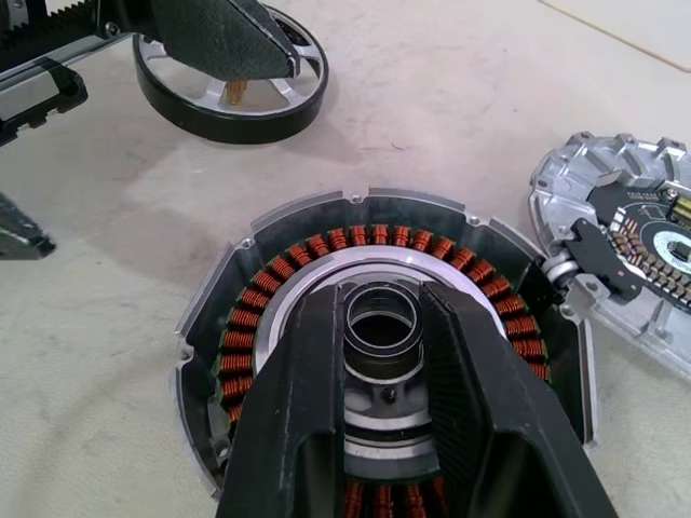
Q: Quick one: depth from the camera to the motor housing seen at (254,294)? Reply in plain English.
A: Somewhere near 116 mm.
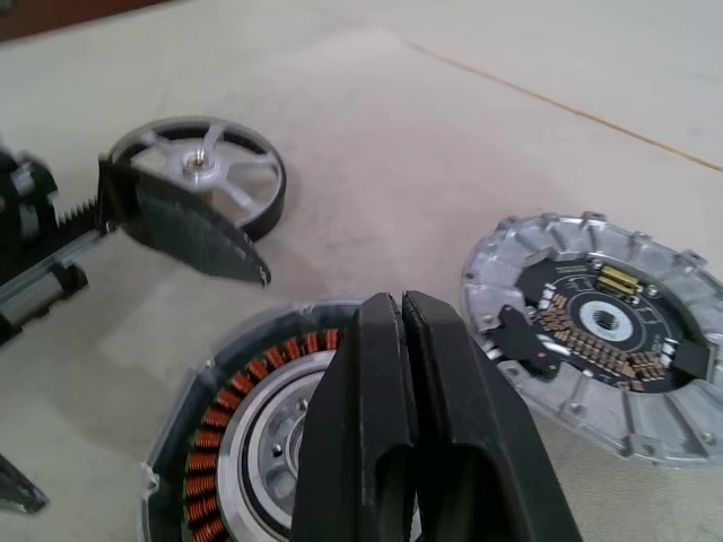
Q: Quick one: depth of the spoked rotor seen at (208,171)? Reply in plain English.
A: Somewhere near 211 mm.
